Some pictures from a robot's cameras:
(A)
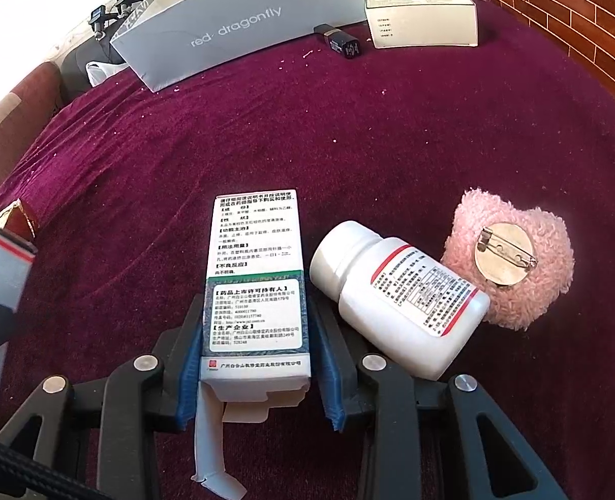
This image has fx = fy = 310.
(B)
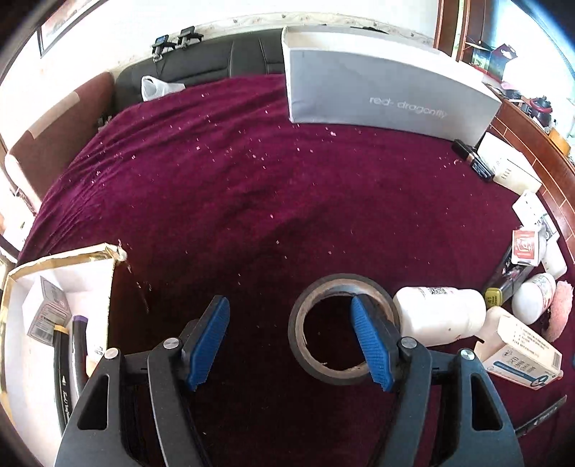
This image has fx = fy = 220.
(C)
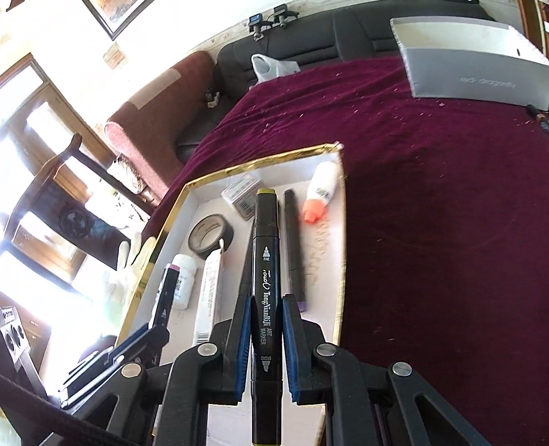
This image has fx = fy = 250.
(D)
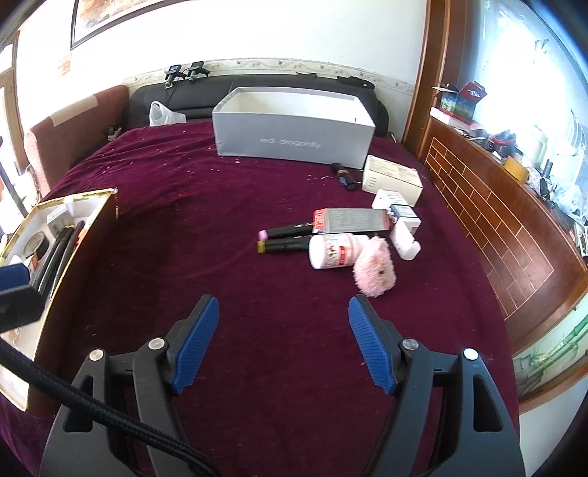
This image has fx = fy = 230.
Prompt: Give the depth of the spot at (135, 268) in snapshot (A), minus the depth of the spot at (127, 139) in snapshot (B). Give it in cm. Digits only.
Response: -7.7

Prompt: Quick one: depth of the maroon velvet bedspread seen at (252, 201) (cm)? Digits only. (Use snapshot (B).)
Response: 16.5

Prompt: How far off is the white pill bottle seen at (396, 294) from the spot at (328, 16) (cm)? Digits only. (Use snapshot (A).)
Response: 31.0

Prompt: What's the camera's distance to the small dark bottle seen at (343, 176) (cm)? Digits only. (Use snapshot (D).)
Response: 36.1

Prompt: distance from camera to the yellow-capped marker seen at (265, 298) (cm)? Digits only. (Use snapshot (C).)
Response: 11.2

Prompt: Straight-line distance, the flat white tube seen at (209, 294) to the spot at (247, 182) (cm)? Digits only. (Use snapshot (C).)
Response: 13.9

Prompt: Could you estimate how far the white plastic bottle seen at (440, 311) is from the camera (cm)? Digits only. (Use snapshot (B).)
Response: 8.6

